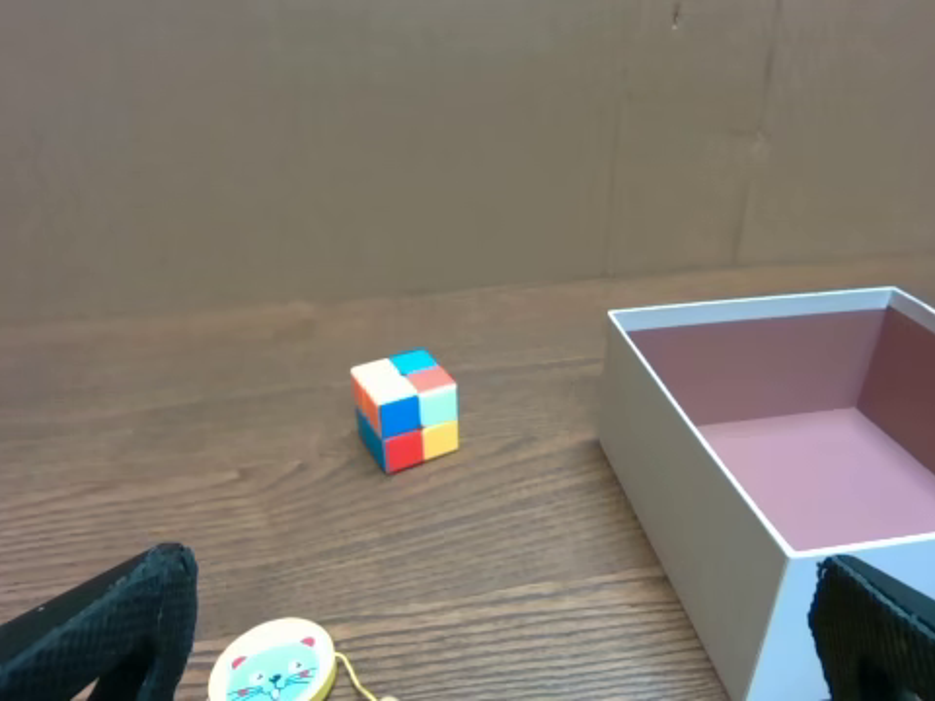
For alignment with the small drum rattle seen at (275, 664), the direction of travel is left.
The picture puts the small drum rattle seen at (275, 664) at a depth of 25.8 cm.
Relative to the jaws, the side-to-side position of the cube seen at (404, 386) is 6.0 cm to the left.
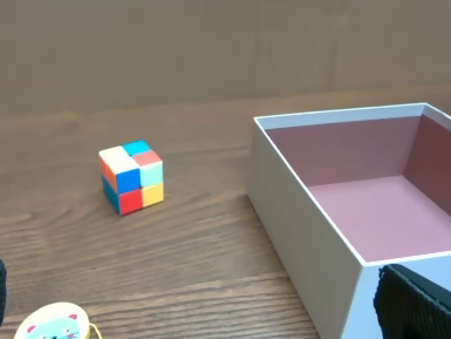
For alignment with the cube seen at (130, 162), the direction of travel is left.
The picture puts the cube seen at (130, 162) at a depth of 37.1 cm.
